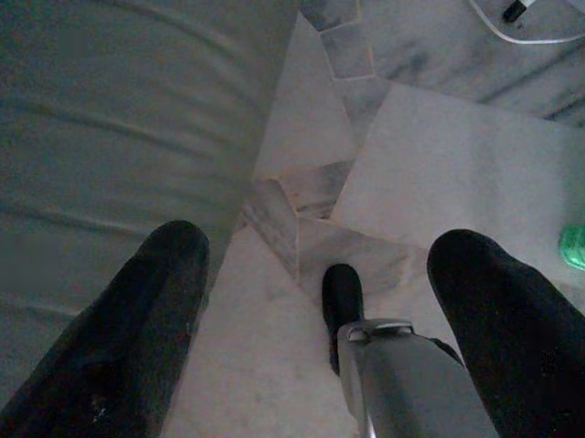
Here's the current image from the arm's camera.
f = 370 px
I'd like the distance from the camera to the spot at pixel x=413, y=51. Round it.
72 centimeters

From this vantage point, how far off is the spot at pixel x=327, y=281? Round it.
67 centimeters

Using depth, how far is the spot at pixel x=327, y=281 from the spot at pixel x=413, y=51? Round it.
47 centimeters

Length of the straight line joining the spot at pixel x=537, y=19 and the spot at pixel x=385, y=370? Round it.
78 centimeters

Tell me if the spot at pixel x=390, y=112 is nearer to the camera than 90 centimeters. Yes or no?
yes

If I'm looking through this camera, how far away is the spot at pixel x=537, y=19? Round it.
72 centimeters

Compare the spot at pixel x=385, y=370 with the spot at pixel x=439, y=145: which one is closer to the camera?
the spot at pixel x=385, y=370

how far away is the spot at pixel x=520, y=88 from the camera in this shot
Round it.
71 centimeters

